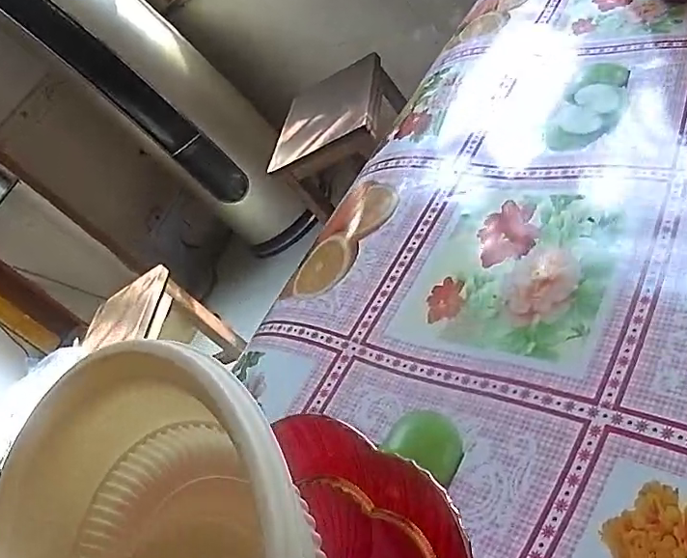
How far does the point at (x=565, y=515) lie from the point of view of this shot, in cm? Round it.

17cm

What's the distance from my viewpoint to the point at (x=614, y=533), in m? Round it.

0.15m

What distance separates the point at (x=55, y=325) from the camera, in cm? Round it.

183cm

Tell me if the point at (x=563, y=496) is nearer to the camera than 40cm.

yes

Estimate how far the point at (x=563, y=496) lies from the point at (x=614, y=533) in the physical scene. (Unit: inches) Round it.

1in

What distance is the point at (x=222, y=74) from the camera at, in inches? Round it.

77in

